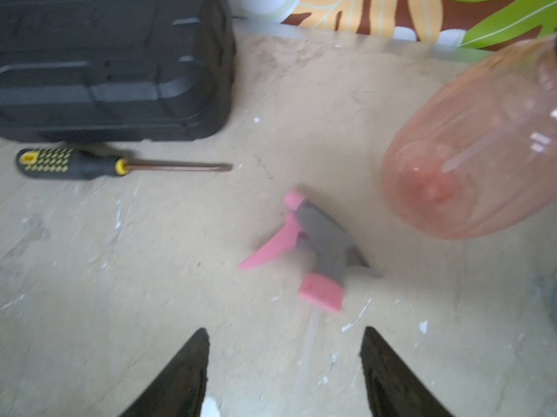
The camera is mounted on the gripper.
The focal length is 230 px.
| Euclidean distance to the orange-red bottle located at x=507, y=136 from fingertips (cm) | 12.2 |
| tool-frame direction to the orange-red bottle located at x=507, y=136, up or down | up |
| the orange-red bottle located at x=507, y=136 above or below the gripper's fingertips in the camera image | above |
